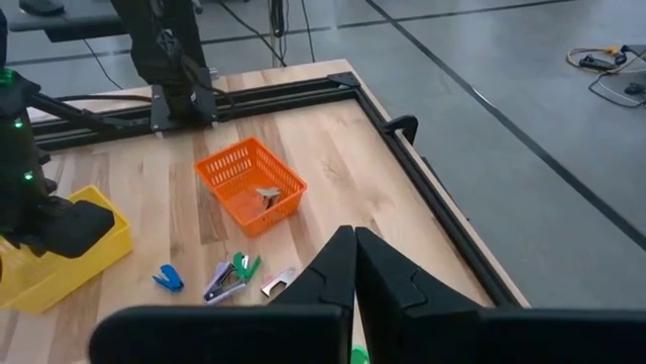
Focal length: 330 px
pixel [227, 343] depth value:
4 cm
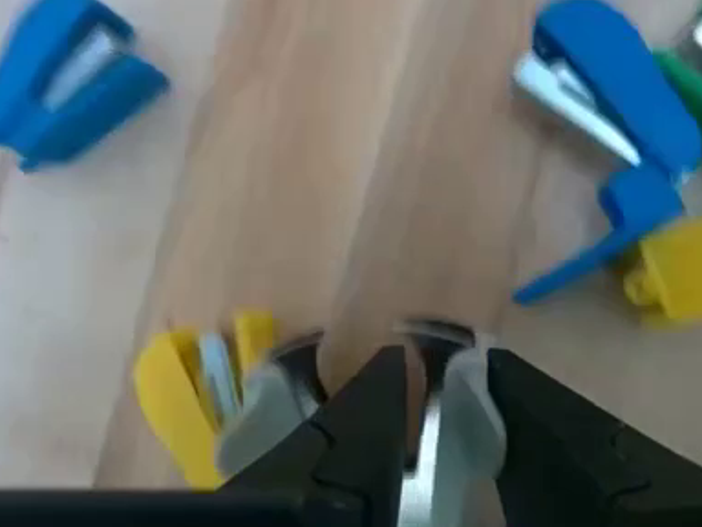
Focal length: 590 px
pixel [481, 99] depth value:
12 cm
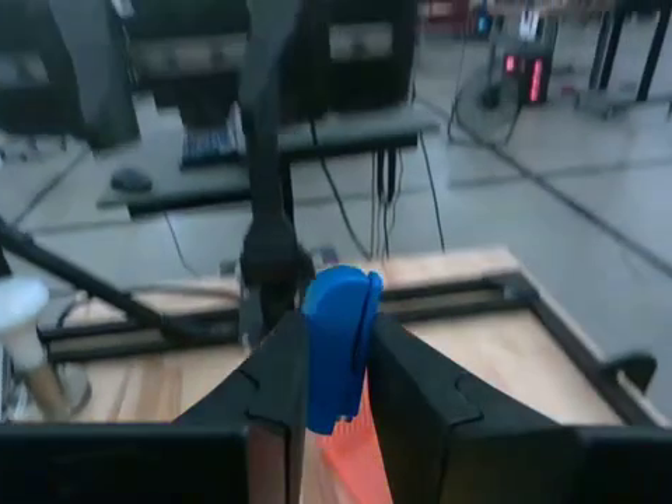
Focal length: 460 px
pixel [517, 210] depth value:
290 cm
